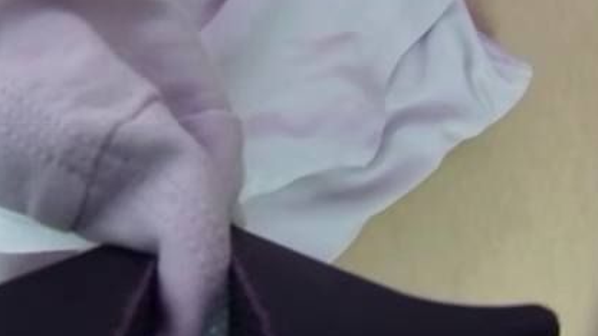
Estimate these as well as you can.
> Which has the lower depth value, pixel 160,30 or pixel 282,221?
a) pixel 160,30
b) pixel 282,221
a
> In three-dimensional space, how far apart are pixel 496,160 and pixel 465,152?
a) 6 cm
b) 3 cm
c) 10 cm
b
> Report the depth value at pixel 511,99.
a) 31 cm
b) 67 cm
a
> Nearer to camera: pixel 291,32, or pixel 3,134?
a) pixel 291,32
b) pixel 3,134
b
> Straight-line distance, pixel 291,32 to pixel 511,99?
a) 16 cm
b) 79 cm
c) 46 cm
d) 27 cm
a
